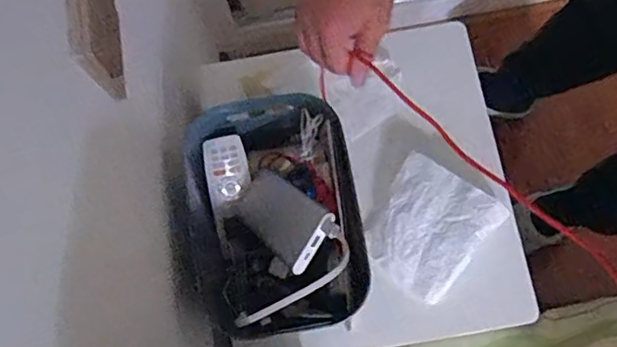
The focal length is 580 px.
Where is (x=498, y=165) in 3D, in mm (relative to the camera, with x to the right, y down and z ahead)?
(262, -11, 808)

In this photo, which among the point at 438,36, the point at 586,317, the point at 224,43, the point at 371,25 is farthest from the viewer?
the point at 224,43

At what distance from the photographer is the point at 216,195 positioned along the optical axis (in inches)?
28.23

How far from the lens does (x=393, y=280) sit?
2.434 feet

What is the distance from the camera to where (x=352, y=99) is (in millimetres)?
802

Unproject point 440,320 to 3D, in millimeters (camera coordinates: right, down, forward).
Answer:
(167, 186, 740)

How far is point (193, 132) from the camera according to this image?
0.675 meters

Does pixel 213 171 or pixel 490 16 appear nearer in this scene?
pixel 213 171

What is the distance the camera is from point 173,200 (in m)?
0.699

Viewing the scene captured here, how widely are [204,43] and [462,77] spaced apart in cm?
69.6

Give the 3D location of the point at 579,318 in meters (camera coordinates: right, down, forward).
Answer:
(0.433, 0.232, 0.935)

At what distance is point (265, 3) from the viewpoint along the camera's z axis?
1265 mm

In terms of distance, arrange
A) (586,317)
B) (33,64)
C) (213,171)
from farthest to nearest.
(33,64) > (586,317) > (213,171)

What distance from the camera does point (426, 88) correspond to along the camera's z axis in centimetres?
81.4

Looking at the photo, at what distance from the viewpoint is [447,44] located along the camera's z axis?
819mm

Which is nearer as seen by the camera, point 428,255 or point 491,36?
point 428,255

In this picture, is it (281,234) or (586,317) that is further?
(586,317)

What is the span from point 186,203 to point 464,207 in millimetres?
341

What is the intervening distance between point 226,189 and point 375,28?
297 mm

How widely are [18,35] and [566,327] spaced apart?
102.3 cm

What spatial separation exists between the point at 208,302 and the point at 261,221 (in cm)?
11.6

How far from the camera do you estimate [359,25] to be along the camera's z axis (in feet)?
1.666

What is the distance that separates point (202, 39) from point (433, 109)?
68.4cm
